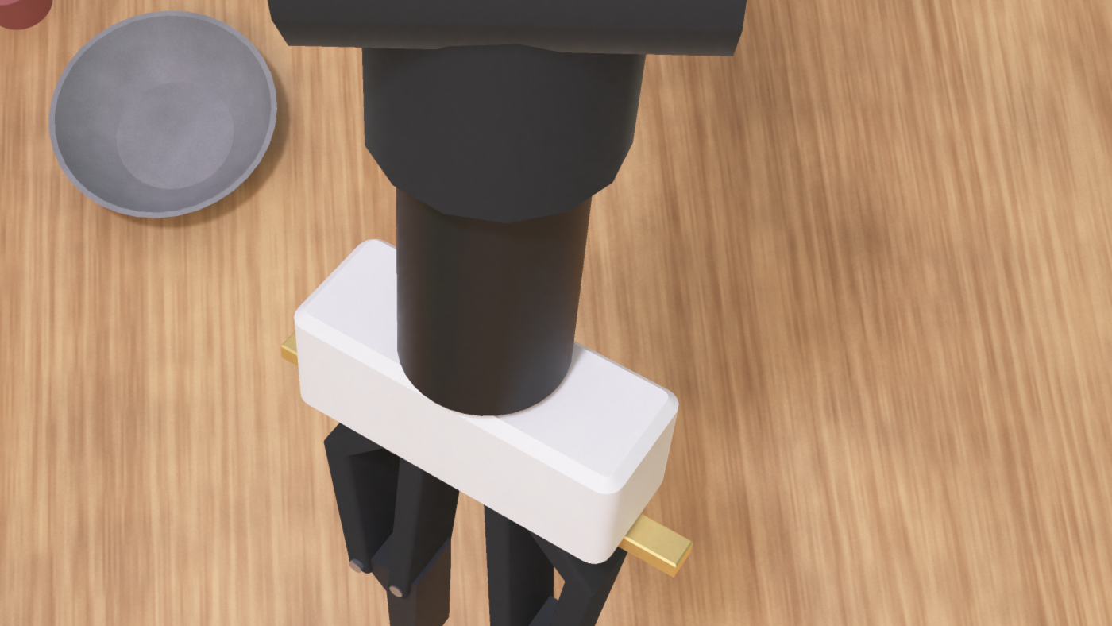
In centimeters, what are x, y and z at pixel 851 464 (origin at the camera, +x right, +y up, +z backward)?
(14.6, -7.5, -81.9)

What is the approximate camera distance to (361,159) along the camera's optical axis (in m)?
0.873

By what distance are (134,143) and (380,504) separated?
443 millimetres

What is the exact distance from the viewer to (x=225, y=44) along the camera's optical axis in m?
0.868

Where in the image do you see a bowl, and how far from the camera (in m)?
(163, 113), 0.877 m

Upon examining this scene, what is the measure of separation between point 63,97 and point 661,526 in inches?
21.21

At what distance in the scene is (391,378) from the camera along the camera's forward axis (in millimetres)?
405

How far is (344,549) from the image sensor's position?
31.78 inches

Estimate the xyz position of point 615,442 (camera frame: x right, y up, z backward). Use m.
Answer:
(0.014, -0.031, -0.394)

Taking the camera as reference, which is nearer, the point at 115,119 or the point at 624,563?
the point at 624,563

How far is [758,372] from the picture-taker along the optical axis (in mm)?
835

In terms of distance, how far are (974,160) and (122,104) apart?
0.452 meters

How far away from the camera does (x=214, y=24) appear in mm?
862

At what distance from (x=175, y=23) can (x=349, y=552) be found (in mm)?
453

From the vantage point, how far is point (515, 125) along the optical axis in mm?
309

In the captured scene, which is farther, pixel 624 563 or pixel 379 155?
pixel 624 563

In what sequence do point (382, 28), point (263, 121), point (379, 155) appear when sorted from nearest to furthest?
point (382, 28) < point (379, 155) < point (263, 121)

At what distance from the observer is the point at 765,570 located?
2.634ft
